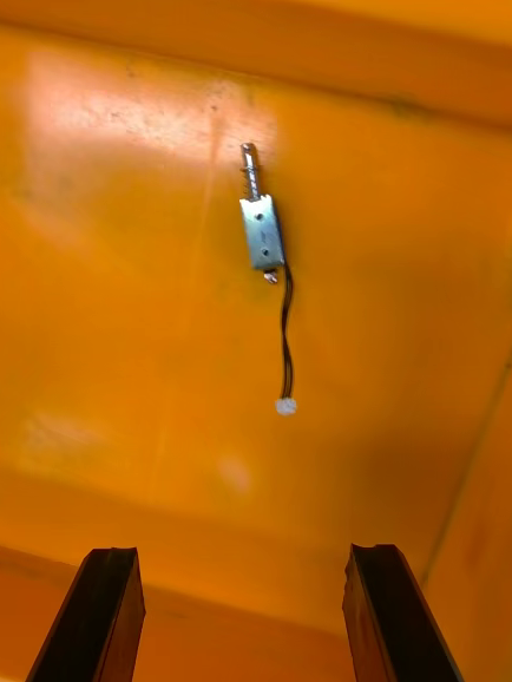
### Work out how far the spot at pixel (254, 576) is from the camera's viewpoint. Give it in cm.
25.4 cm

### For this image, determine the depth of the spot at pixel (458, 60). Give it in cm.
14.2 cm

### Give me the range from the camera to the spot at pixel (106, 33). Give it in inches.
7.4 in

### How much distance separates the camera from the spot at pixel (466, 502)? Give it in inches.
8.9 in

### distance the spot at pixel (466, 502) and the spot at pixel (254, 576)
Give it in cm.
11.9 cm

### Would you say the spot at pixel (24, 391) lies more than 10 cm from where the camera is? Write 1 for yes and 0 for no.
1

